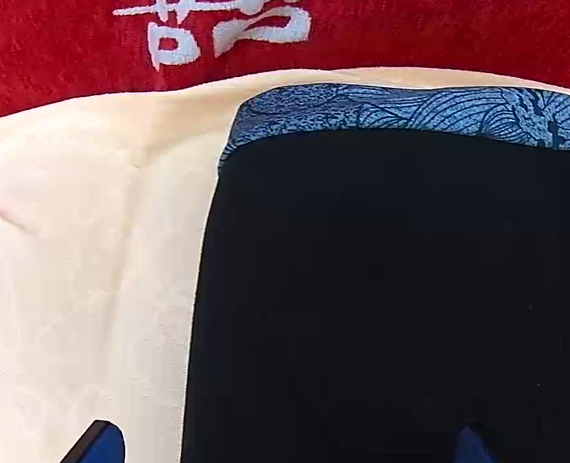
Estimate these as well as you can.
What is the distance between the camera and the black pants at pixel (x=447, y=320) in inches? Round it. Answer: 5
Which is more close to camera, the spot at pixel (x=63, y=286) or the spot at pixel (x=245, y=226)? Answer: spot at pixel (x=245, y=226)
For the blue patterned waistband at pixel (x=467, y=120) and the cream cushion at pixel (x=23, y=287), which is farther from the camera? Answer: cream cushion
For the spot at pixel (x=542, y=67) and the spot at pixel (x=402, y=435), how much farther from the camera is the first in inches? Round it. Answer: 4
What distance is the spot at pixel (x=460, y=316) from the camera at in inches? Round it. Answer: 5
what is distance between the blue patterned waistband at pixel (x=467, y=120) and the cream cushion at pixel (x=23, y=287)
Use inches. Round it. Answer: 12
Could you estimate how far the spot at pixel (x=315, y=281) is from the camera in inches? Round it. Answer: 6
